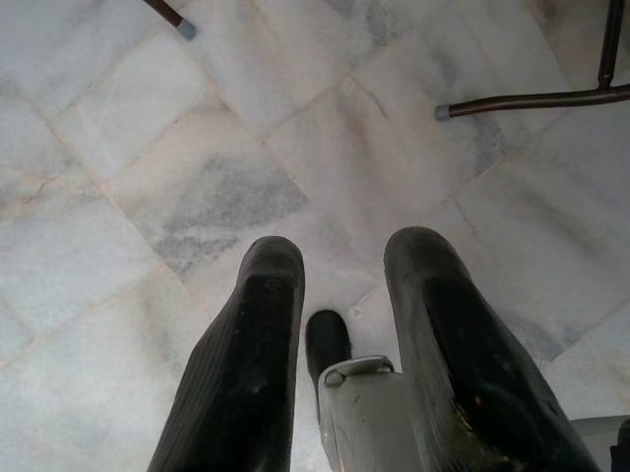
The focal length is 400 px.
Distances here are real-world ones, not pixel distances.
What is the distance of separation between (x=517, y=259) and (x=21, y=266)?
0.83m

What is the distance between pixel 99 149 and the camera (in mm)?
669

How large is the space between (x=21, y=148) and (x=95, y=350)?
36.0cm

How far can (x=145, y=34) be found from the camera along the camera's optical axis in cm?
68.9

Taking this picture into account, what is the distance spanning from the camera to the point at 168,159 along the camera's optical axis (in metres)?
0.67

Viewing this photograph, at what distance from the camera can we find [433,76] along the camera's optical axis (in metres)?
0.71

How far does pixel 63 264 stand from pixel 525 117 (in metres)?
0.83

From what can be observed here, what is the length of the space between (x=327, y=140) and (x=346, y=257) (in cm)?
20.4

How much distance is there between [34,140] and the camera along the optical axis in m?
0.67

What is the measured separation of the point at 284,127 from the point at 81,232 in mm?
383

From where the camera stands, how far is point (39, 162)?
26.10 inches

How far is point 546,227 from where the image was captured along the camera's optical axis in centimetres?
69.4

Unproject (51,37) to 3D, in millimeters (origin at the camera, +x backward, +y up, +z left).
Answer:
(-682, 343, 461)

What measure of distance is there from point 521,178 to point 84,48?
79.4cm

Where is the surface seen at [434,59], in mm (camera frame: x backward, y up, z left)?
(-715, 319, -208)

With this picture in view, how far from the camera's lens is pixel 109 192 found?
0.66 m

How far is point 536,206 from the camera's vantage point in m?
0.70

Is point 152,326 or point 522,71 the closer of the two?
point 152,326

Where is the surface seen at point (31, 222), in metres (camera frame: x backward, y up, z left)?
(-0.655, 0.022, 0.477)
